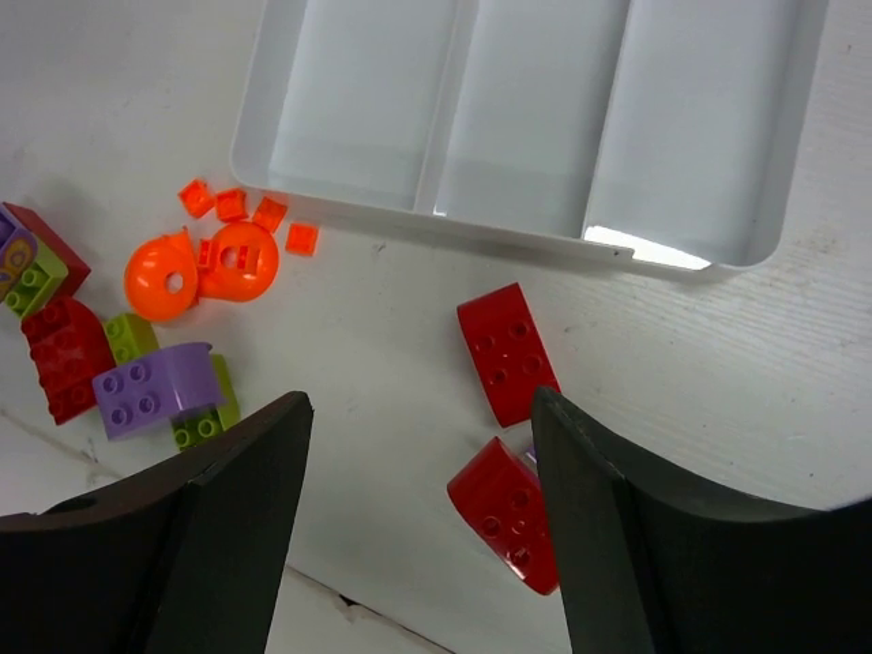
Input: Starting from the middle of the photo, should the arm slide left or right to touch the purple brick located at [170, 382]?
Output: Left
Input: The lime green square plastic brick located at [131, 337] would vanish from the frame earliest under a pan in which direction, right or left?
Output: Right
